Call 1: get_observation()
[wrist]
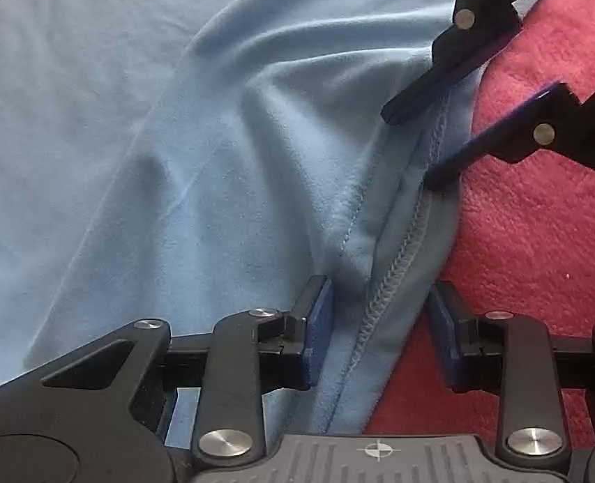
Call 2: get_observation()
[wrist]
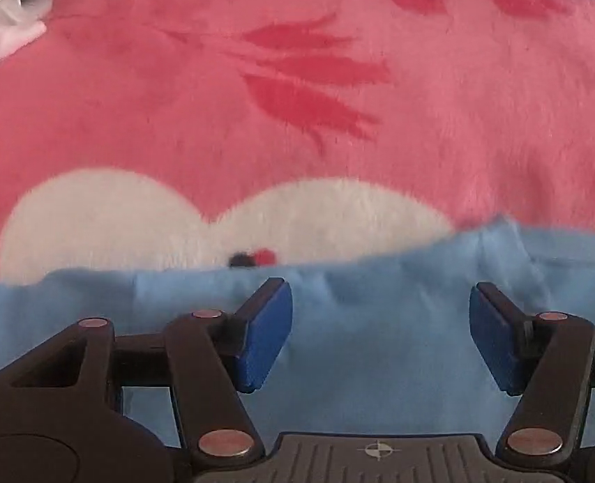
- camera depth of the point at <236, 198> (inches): 8.8
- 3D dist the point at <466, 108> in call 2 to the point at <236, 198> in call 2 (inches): 5.6
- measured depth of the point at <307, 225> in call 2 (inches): 8.5
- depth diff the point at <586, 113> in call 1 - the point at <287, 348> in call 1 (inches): 1.2
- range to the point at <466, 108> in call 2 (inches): 10.8
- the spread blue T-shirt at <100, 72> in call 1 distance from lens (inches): 8.8
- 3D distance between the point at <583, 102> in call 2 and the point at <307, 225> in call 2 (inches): 7.8
